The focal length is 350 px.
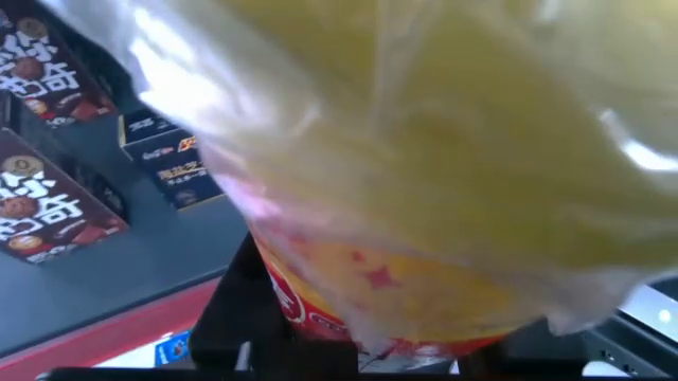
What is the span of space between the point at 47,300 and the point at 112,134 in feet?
0.570

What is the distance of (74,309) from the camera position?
28.1 centimetres

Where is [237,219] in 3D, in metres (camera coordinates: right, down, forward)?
(-0.095, 0.024, 0.327)

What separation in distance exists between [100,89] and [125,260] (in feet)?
0.612

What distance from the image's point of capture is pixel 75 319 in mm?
278

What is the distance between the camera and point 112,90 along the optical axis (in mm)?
385

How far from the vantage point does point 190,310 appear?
1.002 ft

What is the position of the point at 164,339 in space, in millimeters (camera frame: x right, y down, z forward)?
(-158, 132, 313)

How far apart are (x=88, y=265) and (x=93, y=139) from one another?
0.470ft

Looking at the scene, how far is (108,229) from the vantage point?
30.6 cm

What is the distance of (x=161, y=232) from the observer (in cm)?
31.7

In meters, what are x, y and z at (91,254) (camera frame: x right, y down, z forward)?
(-0.218, 0.054, 0.305)

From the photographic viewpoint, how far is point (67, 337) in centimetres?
27.3

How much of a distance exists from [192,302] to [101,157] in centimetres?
18.5

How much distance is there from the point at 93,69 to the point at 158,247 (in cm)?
20.0

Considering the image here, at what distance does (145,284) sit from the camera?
0.963ft

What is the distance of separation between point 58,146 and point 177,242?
115 millimetres

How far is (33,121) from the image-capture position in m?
0.226
